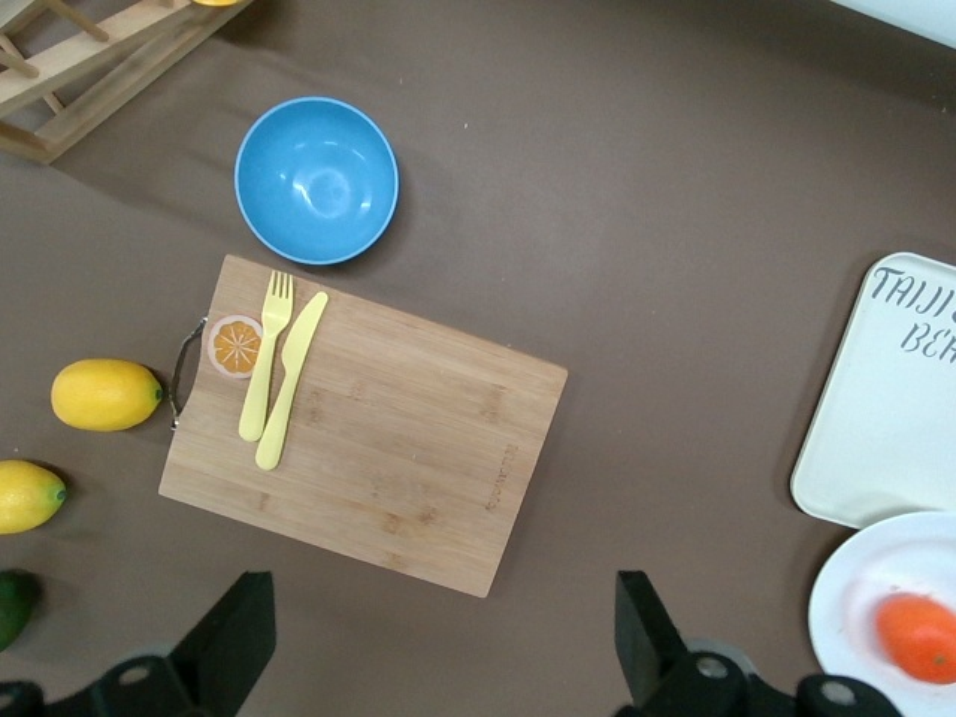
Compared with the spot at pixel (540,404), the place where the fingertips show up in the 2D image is lower.
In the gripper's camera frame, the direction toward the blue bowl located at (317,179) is up.
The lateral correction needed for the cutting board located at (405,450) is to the left.
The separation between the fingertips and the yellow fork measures 16.3 inches.
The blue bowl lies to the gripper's left.
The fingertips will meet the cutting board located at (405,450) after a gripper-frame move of 2.5 inches to the left, 2.0 inches down and 14.9 inches forward.
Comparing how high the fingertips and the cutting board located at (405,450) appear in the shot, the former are lower.
